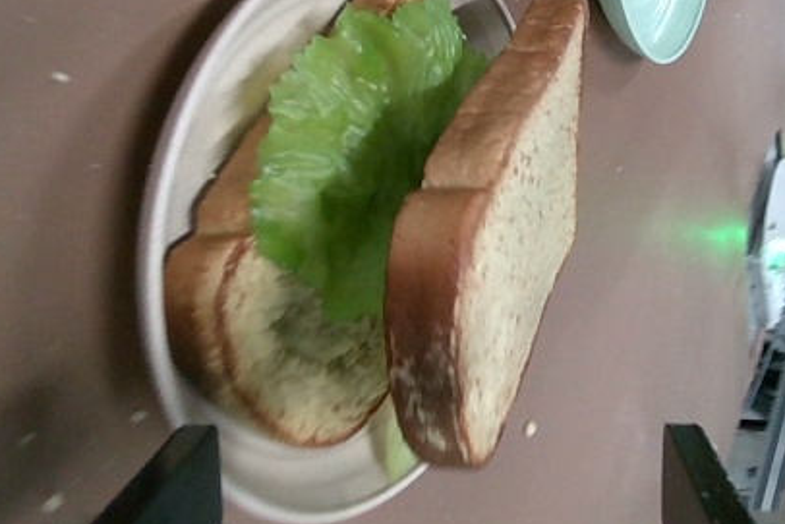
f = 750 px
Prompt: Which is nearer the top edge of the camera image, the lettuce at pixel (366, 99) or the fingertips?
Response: the lettuce at pixel (366, 99)

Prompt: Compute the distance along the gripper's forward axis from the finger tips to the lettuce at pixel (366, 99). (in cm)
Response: ~7.8cm

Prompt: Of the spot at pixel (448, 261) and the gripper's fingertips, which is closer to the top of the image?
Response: the spot at pixel (448, 261)

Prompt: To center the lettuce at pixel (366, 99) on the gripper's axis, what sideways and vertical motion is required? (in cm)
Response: left by 2.9cm and up by 7.4cm

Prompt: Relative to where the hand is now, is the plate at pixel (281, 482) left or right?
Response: left

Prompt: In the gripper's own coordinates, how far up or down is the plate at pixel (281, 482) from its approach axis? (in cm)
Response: down by 4.8cm

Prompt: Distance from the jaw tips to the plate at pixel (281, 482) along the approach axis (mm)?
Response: ~70mm

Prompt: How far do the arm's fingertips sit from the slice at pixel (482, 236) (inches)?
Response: ~1.9in

